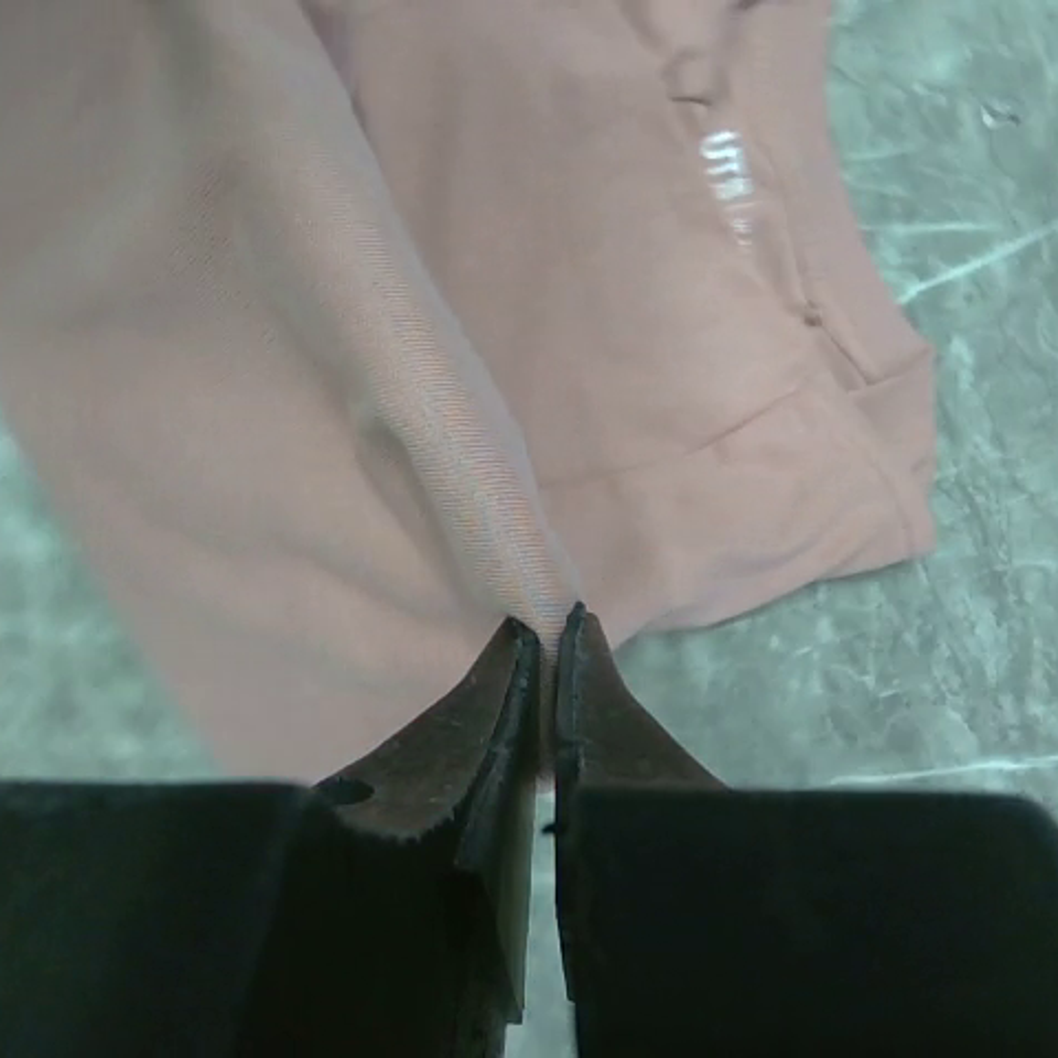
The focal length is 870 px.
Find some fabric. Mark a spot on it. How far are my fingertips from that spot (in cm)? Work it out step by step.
Where the fingertips would meet: at (552, 632), depth ~ 14.9 cm
Fabric: at (397, 325), depth ~ 13.9 cm
Ahead = object depth - fingertip depth = 13.9 - 14.9 = -1.0 cm
Right of the fingertips ~ -2.5 cm
Down from the fingertips ~ -5.1 cm
Total distance = sqrt(ahead**2 + right**2 + down**2) = sqrt((-1.0)**2 + (-2.5)**2 + (-5.1)**2) = 5.8 cm
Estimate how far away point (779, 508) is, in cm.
28.9
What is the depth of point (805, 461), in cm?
29.2
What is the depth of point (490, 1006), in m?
0.07
